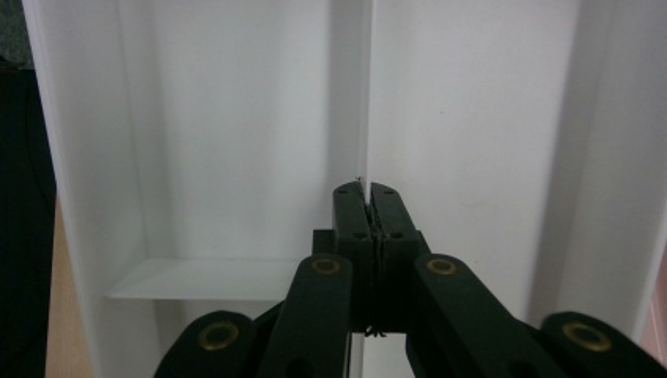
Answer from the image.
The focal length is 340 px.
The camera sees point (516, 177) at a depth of 17.5 cm.
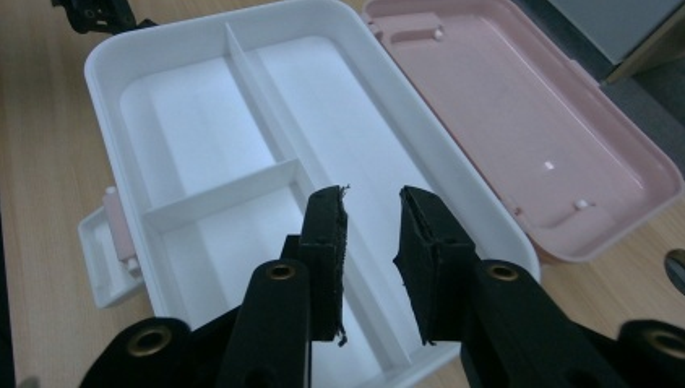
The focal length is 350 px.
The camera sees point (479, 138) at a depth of 35.8 cm.
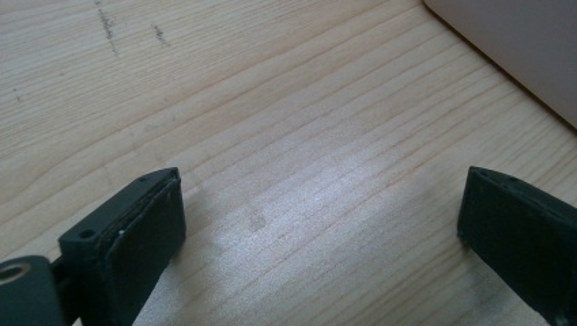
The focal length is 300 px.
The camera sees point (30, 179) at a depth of 11.0 cm.
